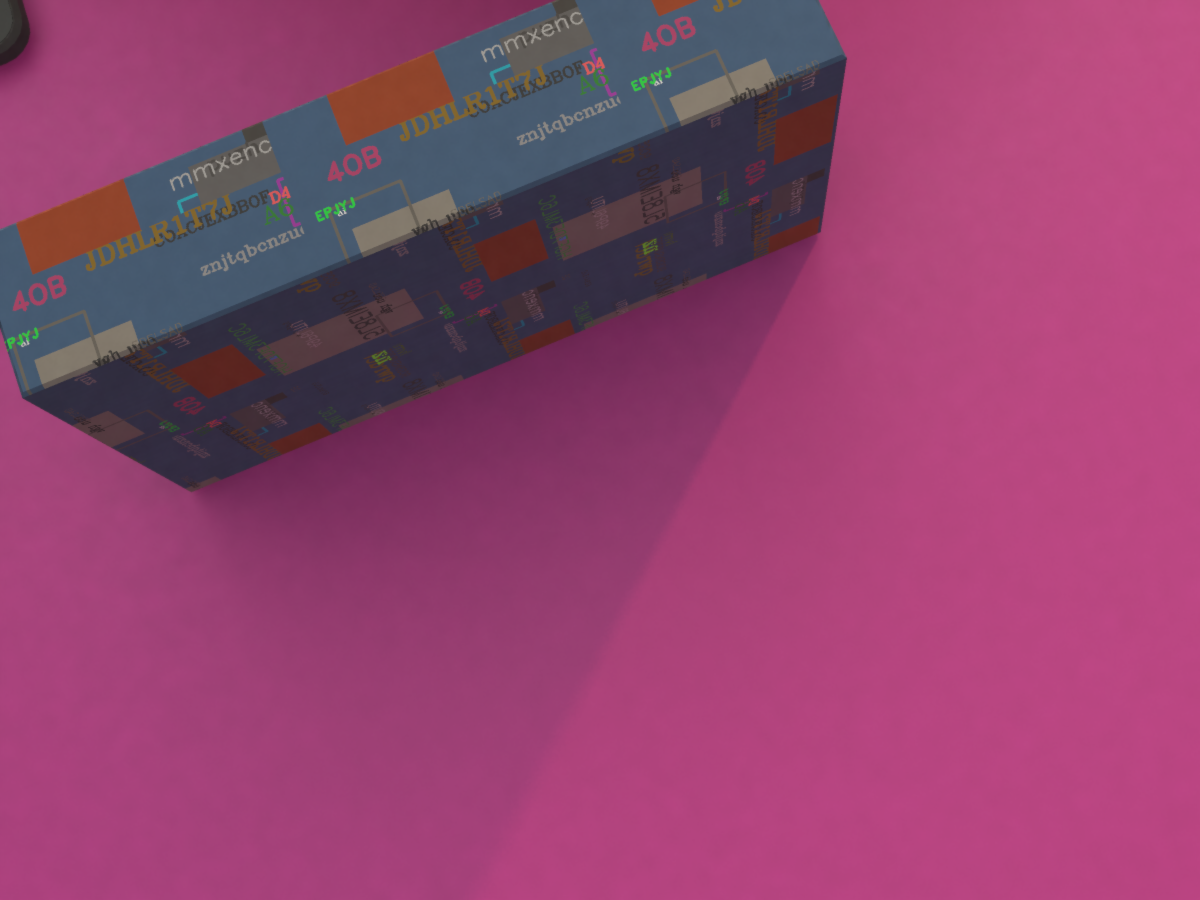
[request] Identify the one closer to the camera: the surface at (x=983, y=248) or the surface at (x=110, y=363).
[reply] The surface at (x=110, y=363)
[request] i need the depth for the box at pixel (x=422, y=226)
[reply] Approx. 30.2 cm
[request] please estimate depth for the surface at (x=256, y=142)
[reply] Approx. 30.9 cm
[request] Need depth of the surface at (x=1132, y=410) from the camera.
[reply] Approx. 38.0 cm
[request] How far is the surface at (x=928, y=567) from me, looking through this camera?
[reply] Approx. 37.5 cm
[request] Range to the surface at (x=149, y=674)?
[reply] Approx. 38.6 cm
